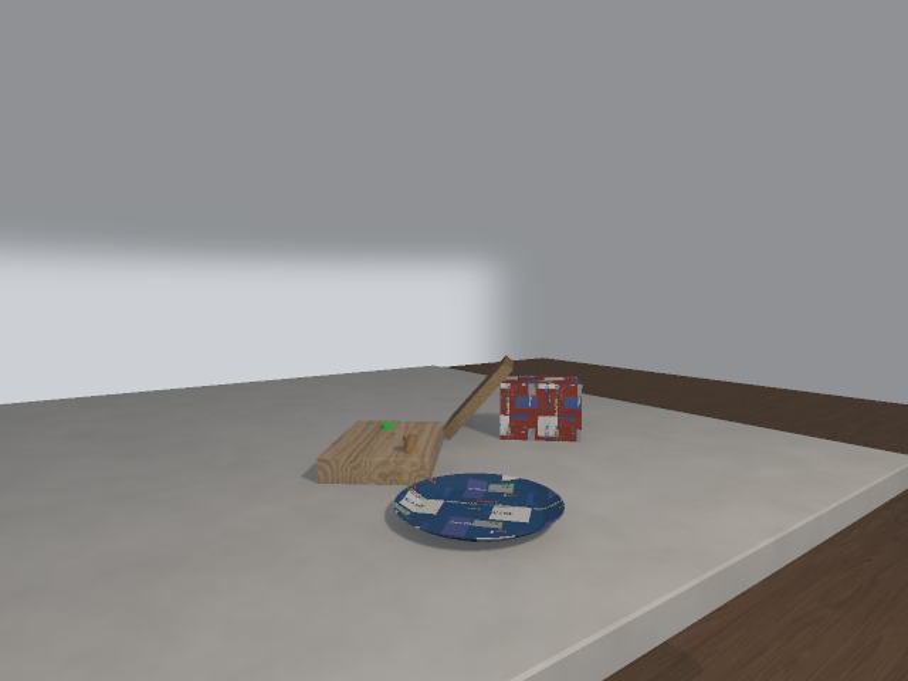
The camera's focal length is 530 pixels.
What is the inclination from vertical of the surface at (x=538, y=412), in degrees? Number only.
0

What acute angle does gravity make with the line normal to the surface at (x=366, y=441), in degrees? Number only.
0

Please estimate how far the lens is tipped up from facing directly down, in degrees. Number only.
85

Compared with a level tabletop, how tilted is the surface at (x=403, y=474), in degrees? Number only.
90

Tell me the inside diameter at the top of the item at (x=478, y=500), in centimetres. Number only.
14

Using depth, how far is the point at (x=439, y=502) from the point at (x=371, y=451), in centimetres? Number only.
11

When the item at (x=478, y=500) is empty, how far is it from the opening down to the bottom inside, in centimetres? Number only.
1

